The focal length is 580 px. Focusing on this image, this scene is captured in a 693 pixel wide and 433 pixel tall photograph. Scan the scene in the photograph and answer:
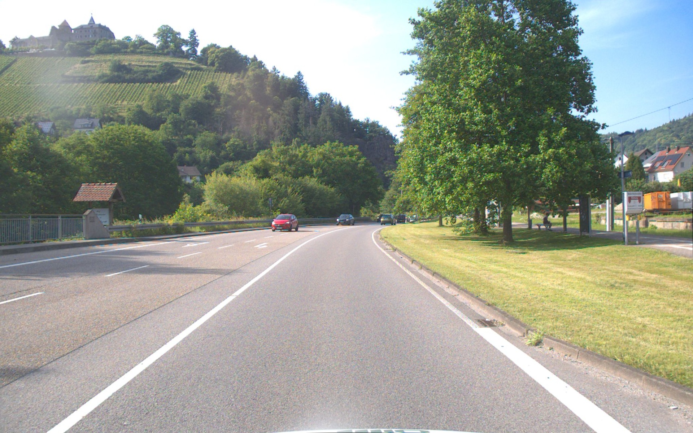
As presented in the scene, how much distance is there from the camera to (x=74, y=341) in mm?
6952

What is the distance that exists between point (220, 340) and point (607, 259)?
15313 millimetres

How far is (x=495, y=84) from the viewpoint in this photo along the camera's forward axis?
95.8 feet

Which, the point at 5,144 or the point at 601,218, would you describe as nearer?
the point at 5,144

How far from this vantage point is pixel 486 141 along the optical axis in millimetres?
28233

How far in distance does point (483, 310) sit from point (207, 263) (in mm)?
10749

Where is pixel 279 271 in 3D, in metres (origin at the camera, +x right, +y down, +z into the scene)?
(-1.96, 1.51, 15.73)

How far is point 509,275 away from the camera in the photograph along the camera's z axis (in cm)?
1390

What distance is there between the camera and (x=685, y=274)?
535 inches

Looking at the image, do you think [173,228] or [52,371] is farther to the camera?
[173,228]

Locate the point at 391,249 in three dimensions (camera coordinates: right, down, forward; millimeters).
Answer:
(1739, 1571, 25934)

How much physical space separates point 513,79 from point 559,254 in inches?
337

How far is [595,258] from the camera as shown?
741 inches

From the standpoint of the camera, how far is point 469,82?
26.4 m

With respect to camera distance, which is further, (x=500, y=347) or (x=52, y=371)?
(x=500, y=347)

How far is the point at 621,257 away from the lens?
18718 millimetres

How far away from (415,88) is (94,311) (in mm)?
34573

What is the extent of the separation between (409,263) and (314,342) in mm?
11883

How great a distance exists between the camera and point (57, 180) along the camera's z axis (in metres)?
57.5

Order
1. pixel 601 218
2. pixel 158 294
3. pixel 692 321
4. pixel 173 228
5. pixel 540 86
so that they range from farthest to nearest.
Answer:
pixel 601 218
pixel 173 228
pixel 540 86
pixel 158 294
pixel 692 321

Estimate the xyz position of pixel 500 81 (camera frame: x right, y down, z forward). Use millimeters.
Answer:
(6759, -5696, 26502)

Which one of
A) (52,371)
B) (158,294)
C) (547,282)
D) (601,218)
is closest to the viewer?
(52,371)

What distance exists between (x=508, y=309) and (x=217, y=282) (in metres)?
6.92
